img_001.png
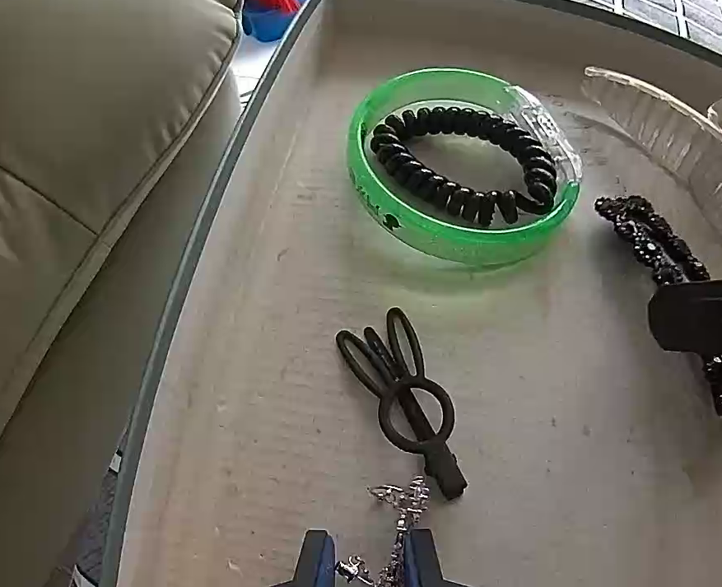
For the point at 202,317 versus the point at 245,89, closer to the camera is the point at 202,317.
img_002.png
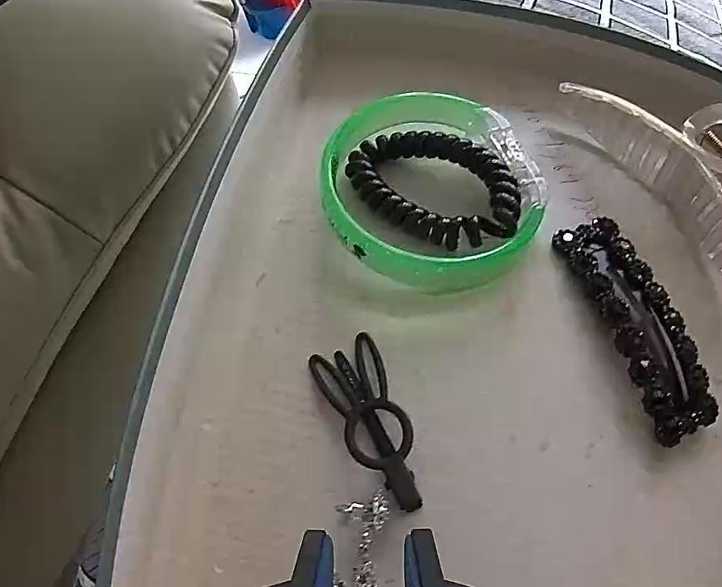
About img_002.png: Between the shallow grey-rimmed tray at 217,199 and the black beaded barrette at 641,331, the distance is 141 mm.
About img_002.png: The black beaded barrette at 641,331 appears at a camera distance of 146 mm.
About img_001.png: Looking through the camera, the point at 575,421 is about 132 mm away.
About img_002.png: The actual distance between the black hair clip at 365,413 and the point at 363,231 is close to 55 mm.
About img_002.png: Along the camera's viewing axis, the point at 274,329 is 163 mm out.
